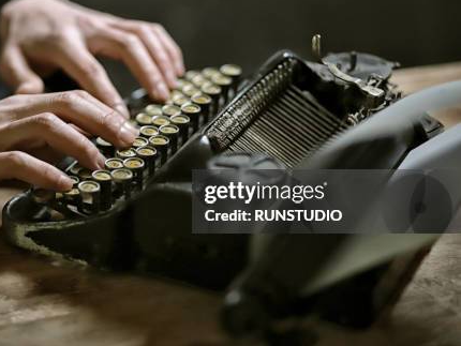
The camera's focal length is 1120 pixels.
**What depth would a depth sensor at the camera report for the vintage typewriter near (238, 139) in cm?**
about 75.0 centimetres

**Find the depth of point (359, 202). Give it in cm.**
about 66.5 centimetres

**Guess how far point (235, 146) is from the lens. Give it in cm.**
about 74.4 centimetres

**Compute the depth of point (82, 256) in camera coordinates. Give it in cm.**
about 73.5 centimetres

**Range to point (210, 250) in cm?**
about 69.4 centimetres

**Between the vintage typewriter near (238, 139) and point (210, 250), what's the distance in cm?**
about 9.1 centimetres

